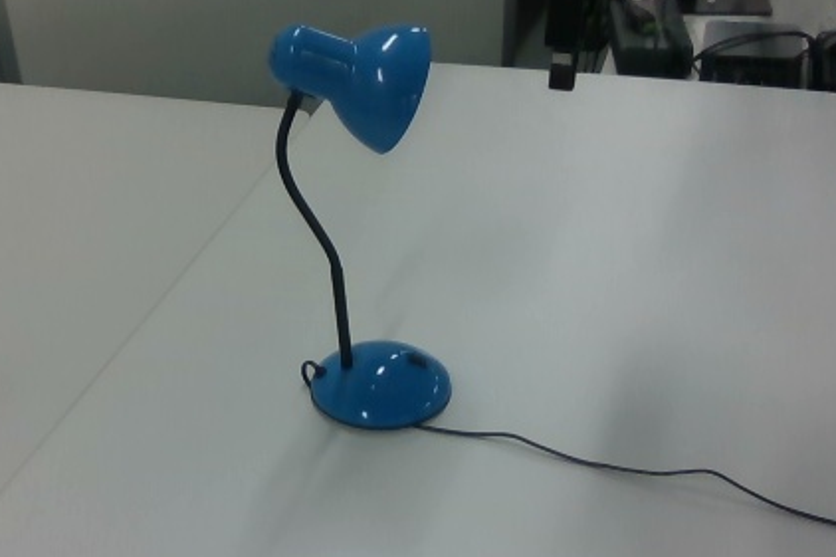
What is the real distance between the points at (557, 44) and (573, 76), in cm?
4.4
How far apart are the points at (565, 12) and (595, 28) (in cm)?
12.7
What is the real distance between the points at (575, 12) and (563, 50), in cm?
4.0
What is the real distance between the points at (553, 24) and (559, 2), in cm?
1.8
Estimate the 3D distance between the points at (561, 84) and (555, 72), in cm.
1.2
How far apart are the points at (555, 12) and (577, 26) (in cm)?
2.1
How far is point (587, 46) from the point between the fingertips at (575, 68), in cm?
4.3
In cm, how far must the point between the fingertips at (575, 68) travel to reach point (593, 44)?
4.4
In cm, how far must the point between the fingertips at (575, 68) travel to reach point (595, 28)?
4.8
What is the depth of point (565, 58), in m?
1.02
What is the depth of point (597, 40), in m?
1.09
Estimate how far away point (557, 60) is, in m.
1.01
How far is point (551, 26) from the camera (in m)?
0.98
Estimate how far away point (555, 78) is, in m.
1.02
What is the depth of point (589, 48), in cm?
109.9
